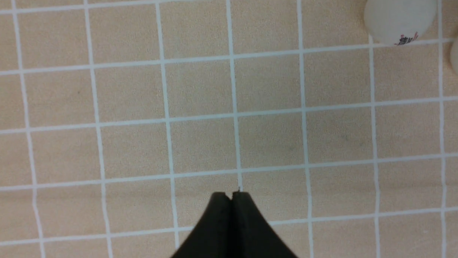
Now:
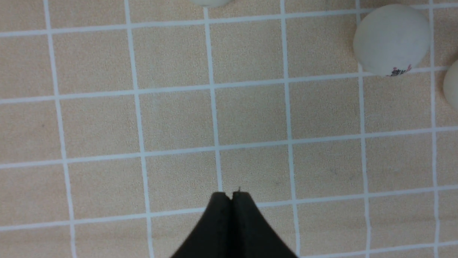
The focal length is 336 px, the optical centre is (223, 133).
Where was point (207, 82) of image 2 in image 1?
[227, 53]
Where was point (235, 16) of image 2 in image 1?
out of view
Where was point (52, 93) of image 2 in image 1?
[87, 63]
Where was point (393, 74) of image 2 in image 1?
[401, 42]
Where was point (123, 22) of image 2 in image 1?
out of view
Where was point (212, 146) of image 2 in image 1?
[230, 112]
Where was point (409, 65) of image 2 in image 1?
[416, 33]
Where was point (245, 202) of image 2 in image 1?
on the gripper
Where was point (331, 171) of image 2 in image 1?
[342, 137]
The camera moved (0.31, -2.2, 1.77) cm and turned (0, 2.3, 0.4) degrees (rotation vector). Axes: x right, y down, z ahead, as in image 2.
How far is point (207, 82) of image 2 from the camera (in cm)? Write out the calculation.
In image 1: (227, 53)
Lens distortion: small
Corrected for the turn = (227, 53) rotated by (0, -2.3, -0.4) degrees = (213, 53)
Disparity in y = 53 - 82 = -29 px
Pixels from centre = 53 - 133 = -80 px
Depth = (focal length * move down - pixels from centre * move ahead) / disparity = (336 * (-2.2) - (-80) * 1.77) / (-29) = (-739.2 - (-141.6)) / (-29) = -597.6 / (-29) = 20.6 cm
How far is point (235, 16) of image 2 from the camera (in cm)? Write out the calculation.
In image 1: out of view, so can't triangulate
Depth by eye ~ 20.4 cm
